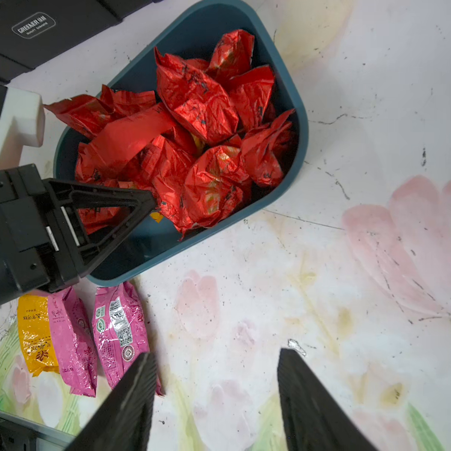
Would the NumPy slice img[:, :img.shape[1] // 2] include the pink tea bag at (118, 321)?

yes

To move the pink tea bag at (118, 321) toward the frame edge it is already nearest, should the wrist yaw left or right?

right

